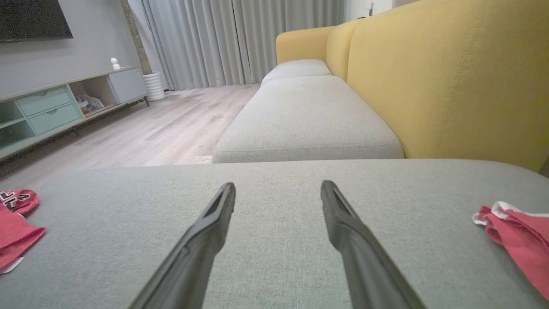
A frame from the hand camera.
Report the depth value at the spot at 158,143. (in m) 1.661 metres
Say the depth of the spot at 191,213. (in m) 0.322 metres
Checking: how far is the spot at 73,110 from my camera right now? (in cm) 190.2 centimetres
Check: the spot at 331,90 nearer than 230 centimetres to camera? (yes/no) yes
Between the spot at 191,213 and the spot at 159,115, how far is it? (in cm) 254.6 centimetres
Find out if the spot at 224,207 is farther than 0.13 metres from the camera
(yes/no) no
